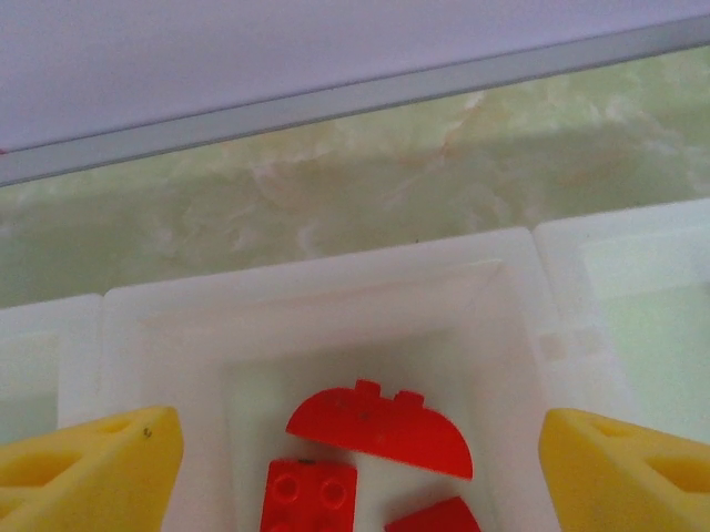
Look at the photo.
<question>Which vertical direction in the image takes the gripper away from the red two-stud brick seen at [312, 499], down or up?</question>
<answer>up</answer>
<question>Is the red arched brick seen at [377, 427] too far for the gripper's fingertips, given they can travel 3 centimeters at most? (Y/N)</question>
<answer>Y</answer>
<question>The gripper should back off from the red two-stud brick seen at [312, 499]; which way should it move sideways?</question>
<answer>right</answer>
